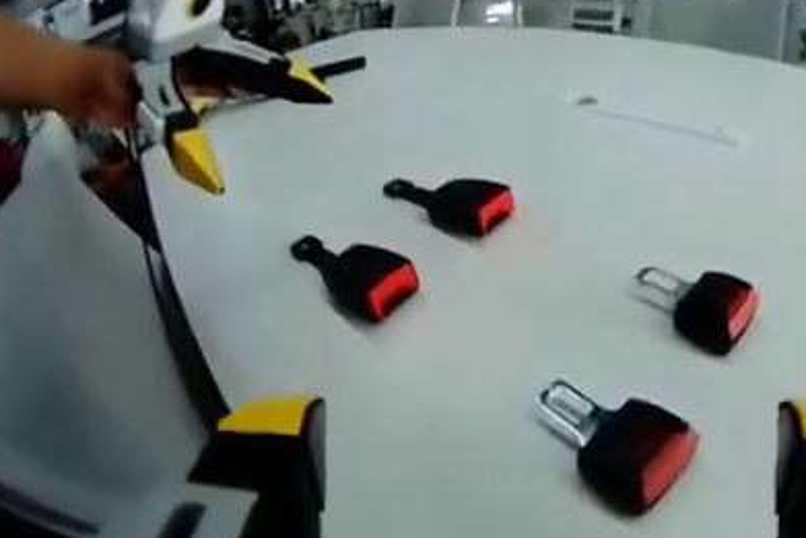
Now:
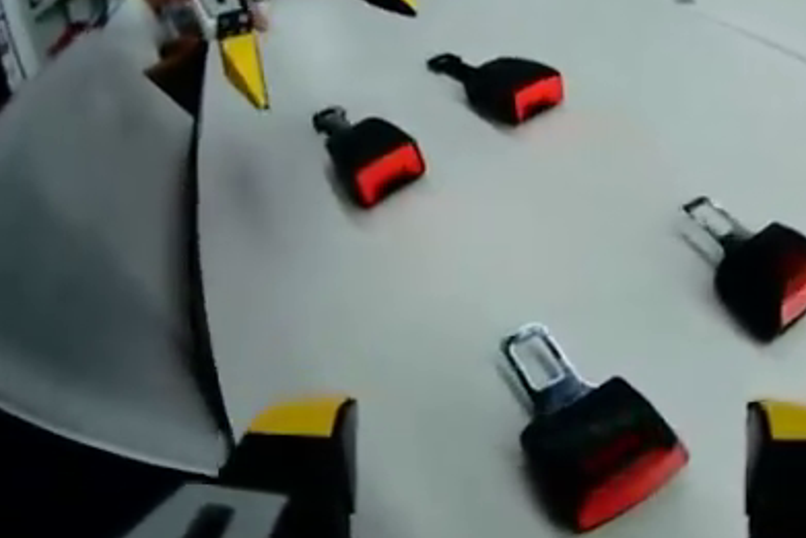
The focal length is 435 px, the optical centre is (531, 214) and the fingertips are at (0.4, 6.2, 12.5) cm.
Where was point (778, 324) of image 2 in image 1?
[728, 341]
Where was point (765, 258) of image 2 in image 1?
[708, 299]
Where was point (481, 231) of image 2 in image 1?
[482, 325]
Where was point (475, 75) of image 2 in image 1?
[432, 197]
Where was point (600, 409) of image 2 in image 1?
[629, 419]
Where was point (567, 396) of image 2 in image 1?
[600, 421]
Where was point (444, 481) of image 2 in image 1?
[520, 509]
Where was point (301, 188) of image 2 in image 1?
[305, 313]
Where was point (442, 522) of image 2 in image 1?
[521, 536]
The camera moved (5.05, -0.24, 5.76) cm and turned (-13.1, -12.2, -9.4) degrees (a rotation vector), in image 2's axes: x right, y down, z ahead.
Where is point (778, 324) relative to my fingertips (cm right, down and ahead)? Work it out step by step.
Same point in image 1: (728, 341)
Lens distortion: too large to triangulate
Estimated depth ~ 16.3 cm
Right of the camera ~ 10.7 cm
Down from the camera ~ 4.8 cm
From the fingertips = (right, down, depth) - fingertips = (10.7, 4.8, 16.3) - (0.4, 6.2, 12.5) = (10.3, -1.4, 3.8) cm
Is that point where the fingertips would close? no
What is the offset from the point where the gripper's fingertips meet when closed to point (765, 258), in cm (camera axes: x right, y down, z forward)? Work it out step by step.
Same point in image 1: (708, 299)
Lens distortion: too large to triangulate
Estimated depth ~ 17.5 cm
Right of the camera ~ 10.5 cm
Down from the camera ~ 2.0 cm
From the fingertips = (right, down, depth) - fingertips = (10.5, 2.0, 17.5) - (0.4, 6.2, 12.5) = (10.1, -4.2, 5.0) cm
Is that point where the fingertips would close? no
